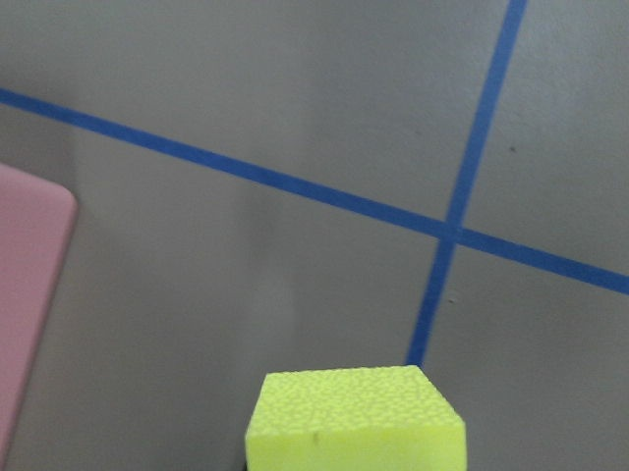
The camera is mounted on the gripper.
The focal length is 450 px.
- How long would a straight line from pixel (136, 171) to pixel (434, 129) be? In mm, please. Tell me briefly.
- roughly 199 mm
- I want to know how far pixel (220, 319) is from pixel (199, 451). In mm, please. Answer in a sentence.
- I get 89 mm.
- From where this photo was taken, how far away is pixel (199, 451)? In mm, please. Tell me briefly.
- Estimated at 300 mm.
